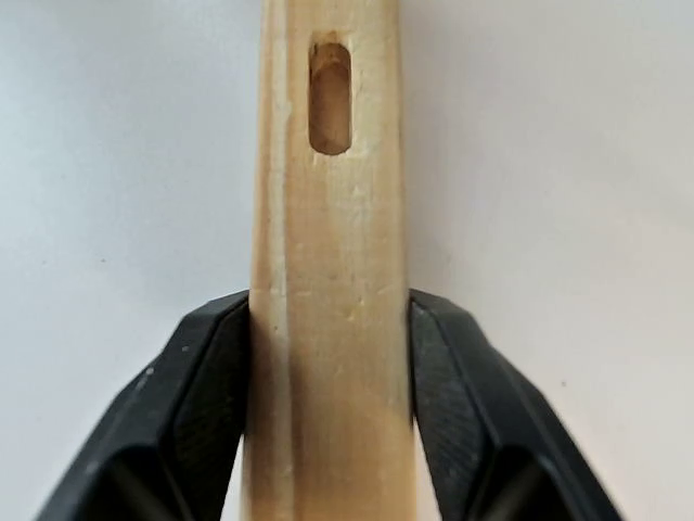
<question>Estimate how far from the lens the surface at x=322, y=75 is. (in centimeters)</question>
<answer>9.2 cm</answer>
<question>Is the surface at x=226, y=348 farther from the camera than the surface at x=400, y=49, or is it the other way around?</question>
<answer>The surface at x=400, y=49</answer>
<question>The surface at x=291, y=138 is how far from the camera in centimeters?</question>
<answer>8.5 cm</answer>
